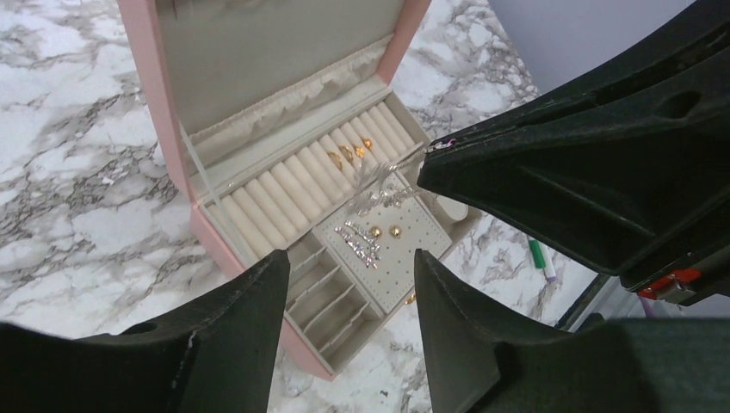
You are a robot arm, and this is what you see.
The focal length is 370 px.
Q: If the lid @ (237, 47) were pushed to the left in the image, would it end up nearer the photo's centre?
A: No.
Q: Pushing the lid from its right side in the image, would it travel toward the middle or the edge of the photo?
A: The edge.
